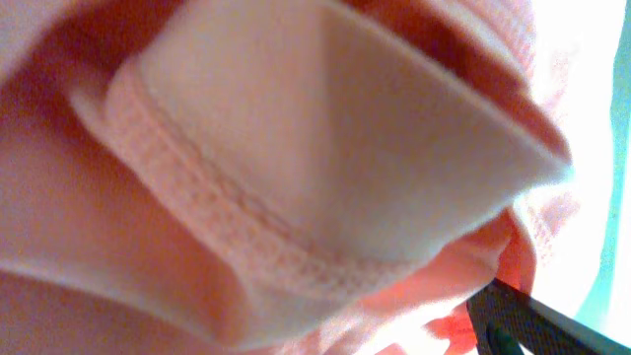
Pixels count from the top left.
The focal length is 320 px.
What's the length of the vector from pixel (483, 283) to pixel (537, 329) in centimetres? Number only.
2.3

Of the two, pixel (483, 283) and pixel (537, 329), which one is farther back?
pixel (483, 283)

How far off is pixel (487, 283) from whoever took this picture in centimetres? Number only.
8.7

